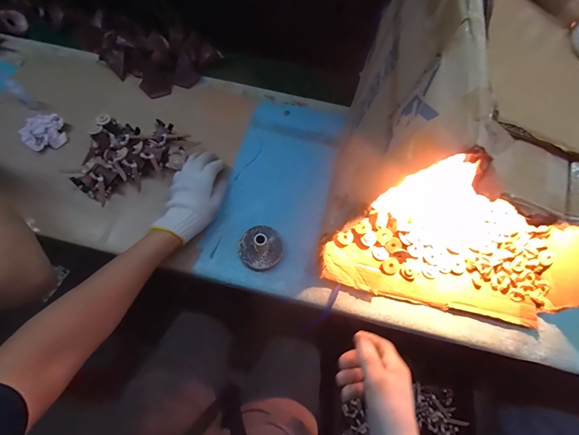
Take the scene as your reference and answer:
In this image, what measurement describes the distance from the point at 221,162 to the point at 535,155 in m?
0.475

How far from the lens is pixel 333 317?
72.6 centimetres

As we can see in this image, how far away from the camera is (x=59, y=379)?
0.346m

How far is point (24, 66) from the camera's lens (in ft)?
2.238

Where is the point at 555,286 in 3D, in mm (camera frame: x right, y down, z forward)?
(433, 113, 497)

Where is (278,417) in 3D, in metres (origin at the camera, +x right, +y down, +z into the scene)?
(-0.021, 0.374, 0.571)

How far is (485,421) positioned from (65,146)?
105.6cm

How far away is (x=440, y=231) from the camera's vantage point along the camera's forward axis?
0.552m

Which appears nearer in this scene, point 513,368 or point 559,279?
point 559,279

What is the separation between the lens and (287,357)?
68.5 cm

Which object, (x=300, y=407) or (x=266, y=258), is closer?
(x=266, y=258)

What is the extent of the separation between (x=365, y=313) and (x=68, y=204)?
56.2cm

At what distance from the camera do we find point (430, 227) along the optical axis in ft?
1.798

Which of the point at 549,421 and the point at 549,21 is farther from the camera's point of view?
the point at 549,421

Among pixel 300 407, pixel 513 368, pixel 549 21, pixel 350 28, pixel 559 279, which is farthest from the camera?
pixel 350 28

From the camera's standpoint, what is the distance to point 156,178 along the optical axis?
0.593 metres

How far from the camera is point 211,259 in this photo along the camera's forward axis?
1.761 feet

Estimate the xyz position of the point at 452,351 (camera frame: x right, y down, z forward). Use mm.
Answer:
(389, 320, 729)

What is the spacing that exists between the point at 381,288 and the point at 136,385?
1.680ft

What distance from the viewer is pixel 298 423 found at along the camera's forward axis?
0.557 m

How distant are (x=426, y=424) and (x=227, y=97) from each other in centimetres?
85.1

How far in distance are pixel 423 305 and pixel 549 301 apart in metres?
0.201

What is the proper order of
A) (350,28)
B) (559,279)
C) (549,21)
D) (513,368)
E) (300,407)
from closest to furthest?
(549,21)
(559,279)
(300,407)
(513,368)
(350,28)
